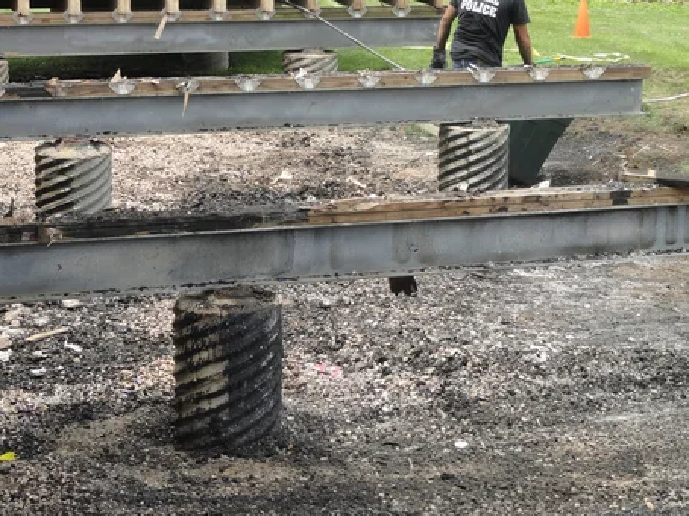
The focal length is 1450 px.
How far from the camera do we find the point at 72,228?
21.1ft

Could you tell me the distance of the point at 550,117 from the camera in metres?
11.3

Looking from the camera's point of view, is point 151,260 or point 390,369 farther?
point 390,369

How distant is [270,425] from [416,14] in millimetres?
8340

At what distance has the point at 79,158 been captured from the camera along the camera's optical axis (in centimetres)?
993

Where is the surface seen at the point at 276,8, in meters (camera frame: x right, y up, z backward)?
(-0.70, 2.58, -15.01)

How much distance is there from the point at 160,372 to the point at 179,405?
1256 mm

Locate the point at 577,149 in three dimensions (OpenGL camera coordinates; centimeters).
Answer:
(219, 102, -1368)

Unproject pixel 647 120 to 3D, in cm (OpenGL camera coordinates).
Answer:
(295, 134, -1415)

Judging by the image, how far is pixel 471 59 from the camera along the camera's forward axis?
39.1 feet

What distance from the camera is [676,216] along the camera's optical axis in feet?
24.7

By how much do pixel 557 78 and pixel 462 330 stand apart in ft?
9.99

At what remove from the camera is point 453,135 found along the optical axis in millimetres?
10972

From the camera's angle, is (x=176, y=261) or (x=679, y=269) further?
(x=679, y=269)

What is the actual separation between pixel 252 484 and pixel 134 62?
453 inches

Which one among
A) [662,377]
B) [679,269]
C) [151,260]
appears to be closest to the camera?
[151,260]

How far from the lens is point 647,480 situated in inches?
253

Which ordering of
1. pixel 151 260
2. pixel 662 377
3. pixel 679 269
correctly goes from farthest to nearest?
pixel 679 269 > pixel 662 377 > pixel 151 260

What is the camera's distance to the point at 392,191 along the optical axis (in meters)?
12.3

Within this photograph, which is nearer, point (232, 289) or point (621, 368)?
point (232, 289)

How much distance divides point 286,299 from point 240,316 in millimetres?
2775

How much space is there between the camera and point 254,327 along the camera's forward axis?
22.0 ft

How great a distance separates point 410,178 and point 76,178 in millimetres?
3654
